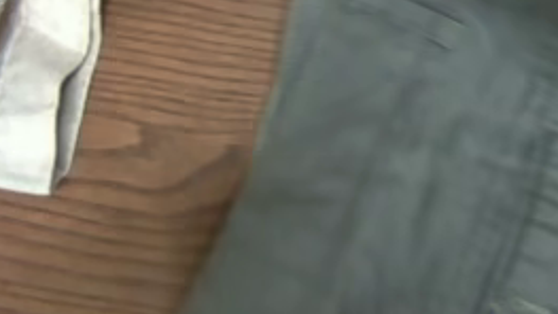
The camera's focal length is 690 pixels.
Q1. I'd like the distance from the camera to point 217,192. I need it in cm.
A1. 28.5 cm.

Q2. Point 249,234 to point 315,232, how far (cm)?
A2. 2.7 cm.

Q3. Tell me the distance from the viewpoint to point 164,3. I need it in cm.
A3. 29.3 cm.

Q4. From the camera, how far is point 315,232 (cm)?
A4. 27.9 cm.

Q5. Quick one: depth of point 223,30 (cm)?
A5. 28.9 cm.

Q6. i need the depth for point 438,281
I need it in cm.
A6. 27.0 cm.

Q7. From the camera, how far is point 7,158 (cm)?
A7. 27.9 cm.

